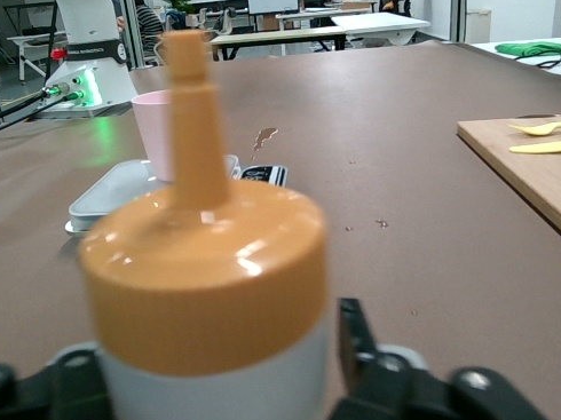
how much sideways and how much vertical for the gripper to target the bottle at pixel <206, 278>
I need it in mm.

left by 3, then up by 48

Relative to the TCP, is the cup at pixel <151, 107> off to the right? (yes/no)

No

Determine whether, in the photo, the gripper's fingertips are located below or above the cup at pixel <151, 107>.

Below

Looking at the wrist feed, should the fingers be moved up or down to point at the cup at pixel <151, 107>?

up

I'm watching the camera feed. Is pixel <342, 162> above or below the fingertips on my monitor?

Above

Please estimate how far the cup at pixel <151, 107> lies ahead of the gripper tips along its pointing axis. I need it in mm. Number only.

252

